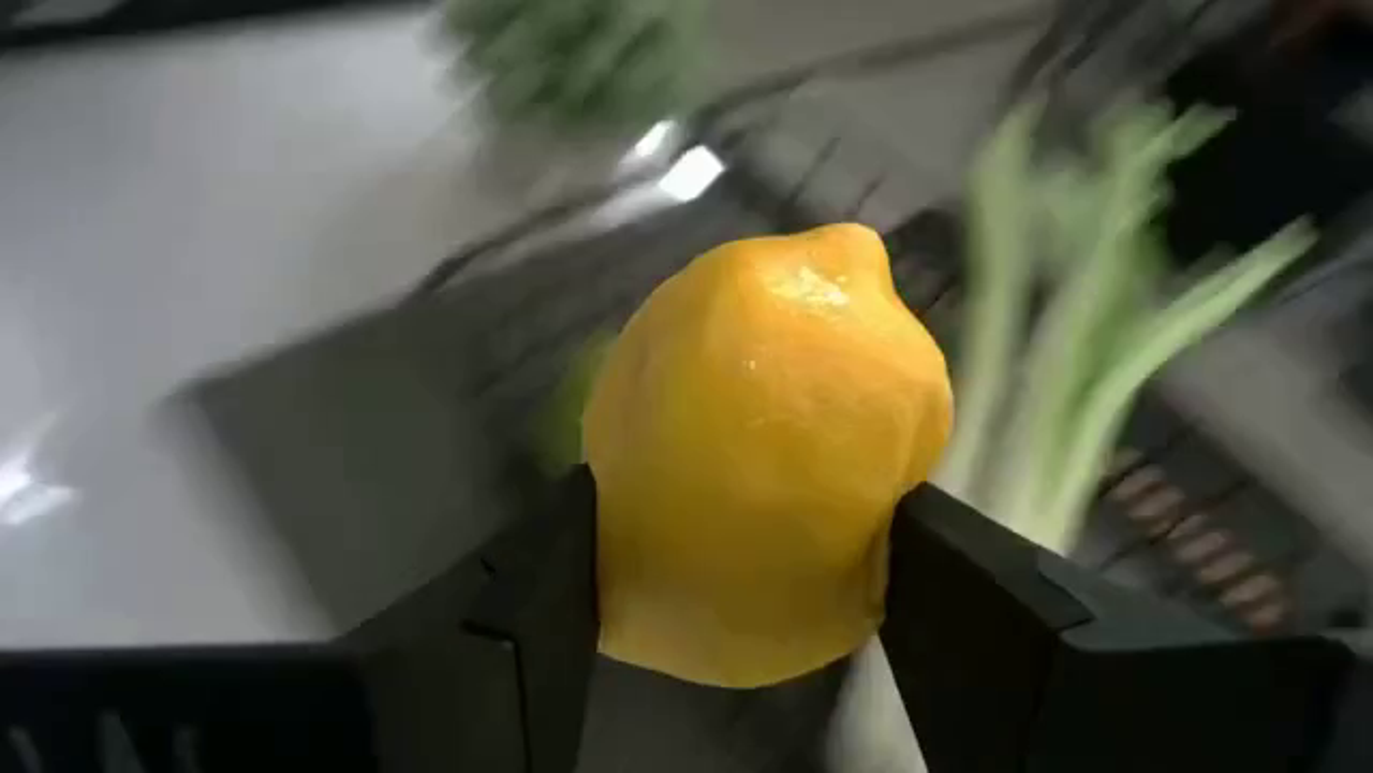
will need to grip the yellow lemon, how wide is it 4.9 cm.
